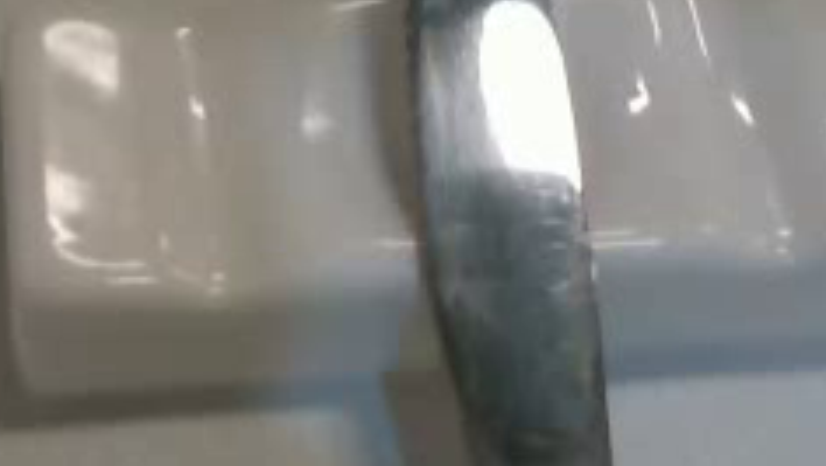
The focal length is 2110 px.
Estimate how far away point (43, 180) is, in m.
0.215
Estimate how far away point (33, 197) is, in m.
0.214
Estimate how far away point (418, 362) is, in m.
0.226
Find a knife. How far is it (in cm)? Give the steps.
Pixel: (498, 152)
Edge pixels: (444, 345), (601, 327)
Apparent span = sqrt((601 - 444)^2 + (345 - 327)^2) = 158 px
Actual span ≈ 1.6 cm
Distance = focal length * actual span / apparent span = 2110 * 1.6 / 158 = 21.4 cm
